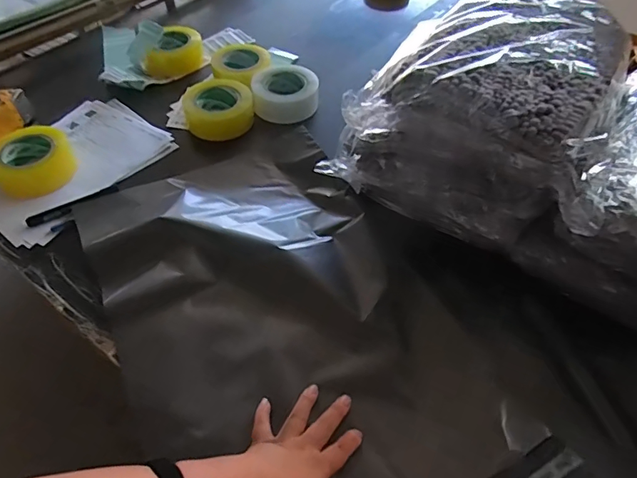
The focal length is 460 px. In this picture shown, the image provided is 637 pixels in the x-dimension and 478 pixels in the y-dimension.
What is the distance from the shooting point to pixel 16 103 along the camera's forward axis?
31.15 inches

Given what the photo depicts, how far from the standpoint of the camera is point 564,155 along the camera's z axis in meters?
0.512

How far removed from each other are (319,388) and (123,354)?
0.244 metres

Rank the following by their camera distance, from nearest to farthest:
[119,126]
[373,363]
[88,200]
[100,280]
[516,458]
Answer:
[516,458]
[373,363]
[100,280]
[88,200]
[119,126]

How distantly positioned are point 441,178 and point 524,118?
0.401ft

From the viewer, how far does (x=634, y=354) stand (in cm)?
55.1

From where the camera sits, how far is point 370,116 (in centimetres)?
56.6

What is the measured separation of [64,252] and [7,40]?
2.072 ft

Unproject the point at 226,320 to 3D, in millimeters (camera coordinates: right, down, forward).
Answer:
(-119, 105, 587)

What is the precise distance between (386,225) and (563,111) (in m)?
0.264

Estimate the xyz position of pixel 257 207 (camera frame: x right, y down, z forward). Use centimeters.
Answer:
(-9.4, -4.9, 70.2)

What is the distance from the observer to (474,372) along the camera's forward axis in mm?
534

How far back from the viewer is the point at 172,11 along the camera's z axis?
3.949ft

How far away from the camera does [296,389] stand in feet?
1.744

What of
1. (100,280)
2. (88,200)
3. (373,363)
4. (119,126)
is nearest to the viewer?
(373,363)

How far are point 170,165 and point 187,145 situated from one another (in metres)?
0.055

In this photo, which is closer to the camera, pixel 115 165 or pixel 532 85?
pixel 532 85

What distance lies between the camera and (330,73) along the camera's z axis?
94.5 cm

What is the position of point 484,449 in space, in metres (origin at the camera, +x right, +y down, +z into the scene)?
(0.170, 0.217, 0.480)

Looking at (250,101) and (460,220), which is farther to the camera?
(250,101)

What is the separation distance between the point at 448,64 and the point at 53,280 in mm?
586

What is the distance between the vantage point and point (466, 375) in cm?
53.1

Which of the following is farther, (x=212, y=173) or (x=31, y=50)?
(x=31, y=50)
